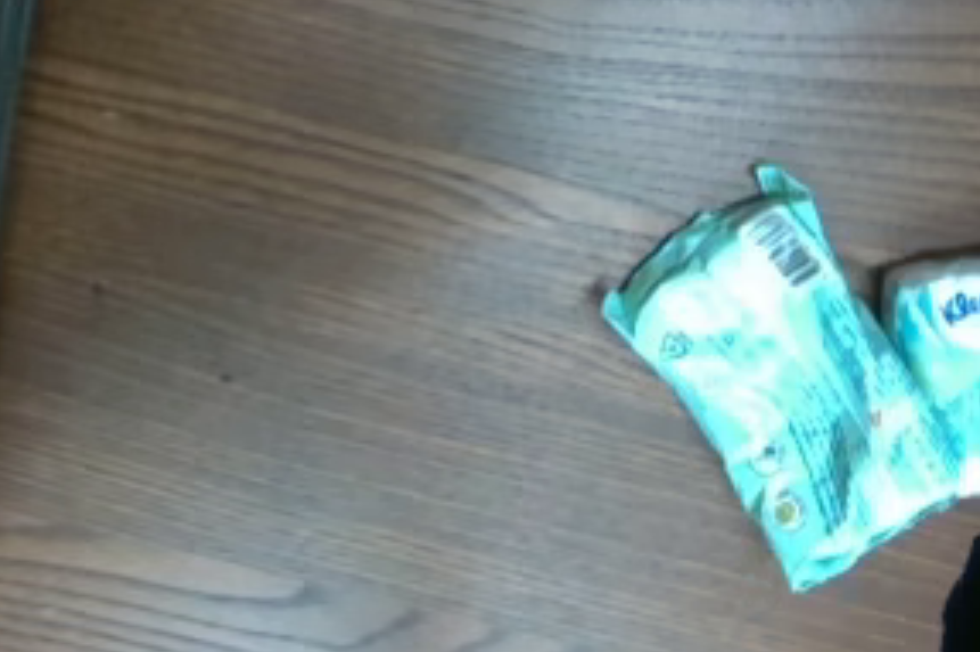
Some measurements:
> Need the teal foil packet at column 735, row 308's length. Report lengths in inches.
4.6 in
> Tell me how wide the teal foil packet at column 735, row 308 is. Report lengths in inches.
2.6 in
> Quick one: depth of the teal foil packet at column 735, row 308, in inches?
14.1 in
